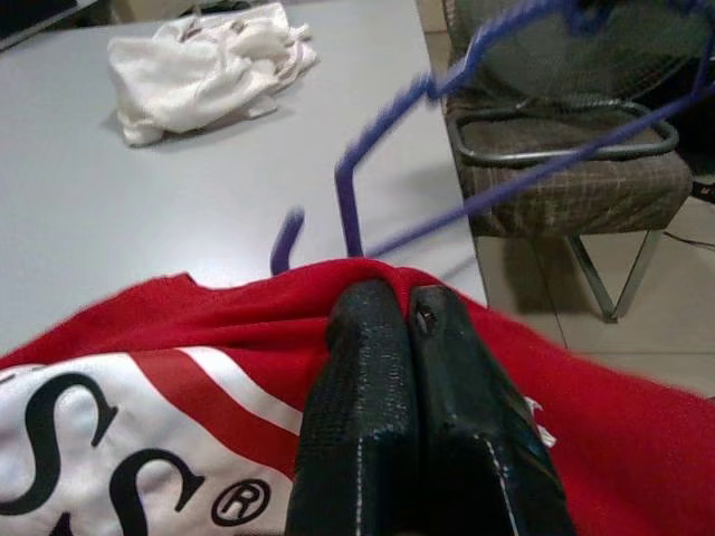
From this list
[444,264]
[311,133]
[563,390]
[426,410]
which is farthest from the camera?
[311,133]

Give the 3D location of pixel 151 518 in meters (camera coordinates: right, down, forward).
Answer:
(-0.048, 0.056, 0.102)

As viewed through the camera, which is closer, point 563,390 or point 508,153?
point 563,390

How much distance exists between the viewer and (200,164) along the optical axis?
39.3 cm

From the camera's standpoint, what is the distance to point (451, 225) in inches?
11.90

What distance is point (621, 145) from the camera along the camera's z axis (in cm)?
78.1

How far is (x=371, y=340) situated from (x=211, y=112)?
1.340ft

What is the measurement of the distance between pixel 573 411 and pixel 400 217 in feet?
0.74

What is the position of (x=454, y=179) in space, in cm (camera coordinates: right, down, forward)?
(7.0, -6.9, 34.0)

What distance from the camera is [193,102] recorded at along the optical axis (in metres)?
0.41

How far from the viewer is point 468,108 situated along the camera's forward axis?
0.93 m

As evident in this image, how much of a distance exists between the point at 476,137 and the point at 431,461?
2.849ft

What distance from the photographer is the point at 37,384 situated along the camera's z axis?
10.3 cm

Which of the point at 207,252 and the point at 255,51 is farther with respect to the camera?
the point at 255,51

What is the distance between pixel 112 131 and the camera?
1.513ft

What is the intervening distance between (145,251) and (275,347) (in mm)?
243

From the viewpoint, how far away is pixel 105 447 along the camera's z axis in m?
0.10

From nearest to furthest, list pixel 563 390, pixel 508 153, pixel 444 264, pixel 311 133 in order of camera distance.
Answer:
pixel 563 390 → pixel 444 264 → pixel 311 133 → pixel 508 153

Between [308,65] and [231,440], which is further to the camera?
[308,65]

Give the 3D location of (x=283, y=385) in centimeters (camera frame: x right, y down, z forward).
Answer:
(-1.8, 2.7, 10.5)

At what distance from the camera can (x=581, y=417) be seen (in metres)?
0.10

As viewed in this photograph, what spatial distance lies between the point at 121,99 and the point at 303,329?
422 mm
